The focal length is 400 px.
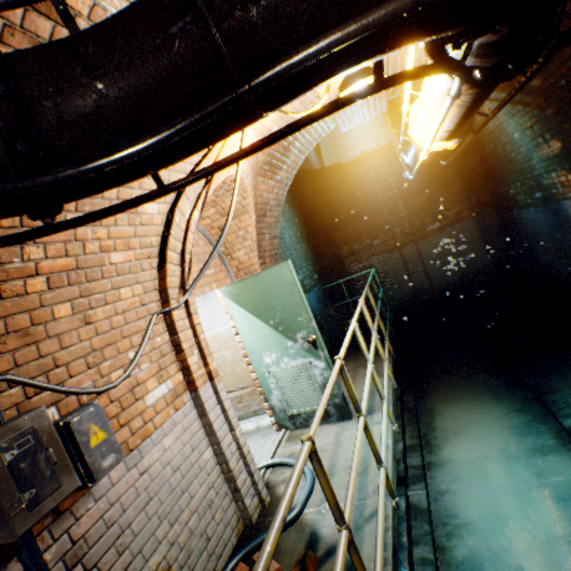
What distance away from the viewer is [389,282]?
11.3 metres

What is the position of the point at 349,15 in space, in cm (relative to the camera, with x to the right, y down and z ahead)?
(17, -72, 111)

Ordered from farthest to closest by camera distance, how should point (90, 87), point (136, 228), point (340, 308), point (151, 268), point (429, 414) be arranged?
point (340, 308)
point (429, 414)
point (151, 268)
point (136, 228)
point (90, 87)

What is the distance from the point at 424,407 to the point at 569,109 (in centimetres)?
457

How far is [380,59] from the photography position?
135 centimetres

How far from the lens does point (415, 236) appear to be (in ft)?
36.1

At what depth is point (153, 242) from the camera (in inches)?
133

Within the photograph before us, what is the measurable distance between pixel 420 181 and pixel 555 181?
4.71 metres

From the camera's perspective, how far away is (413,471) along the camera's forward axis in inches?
191

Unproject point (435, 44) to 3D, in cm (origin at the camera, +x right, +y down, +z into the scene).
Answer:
(54, -87, 151)

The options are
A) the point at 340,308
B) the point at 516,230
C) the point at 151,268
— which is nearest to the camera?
the point at 151,268

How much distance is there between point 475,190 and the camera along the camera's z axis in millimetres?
10345

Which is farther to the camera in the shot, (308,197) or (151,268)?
(308,197)

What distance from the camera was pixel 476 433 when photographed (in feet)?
17.7

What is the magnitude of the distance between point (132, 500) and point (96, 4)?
287 cm

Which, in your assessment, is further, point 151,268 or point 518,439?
point 518,439

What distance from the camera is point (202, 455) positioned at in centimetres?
339

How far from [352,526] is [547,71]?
4.92 m

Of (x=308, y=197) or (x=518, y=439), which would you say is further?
(x=308, y=197)

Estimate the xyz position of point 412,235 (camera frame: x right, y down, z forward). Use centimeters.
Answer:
(333, -131, 1074)

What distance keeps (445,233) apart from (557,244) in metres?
3.72

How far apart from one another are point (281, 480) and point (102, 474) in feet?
7.79

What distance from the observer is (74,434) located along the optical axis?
2.14 m
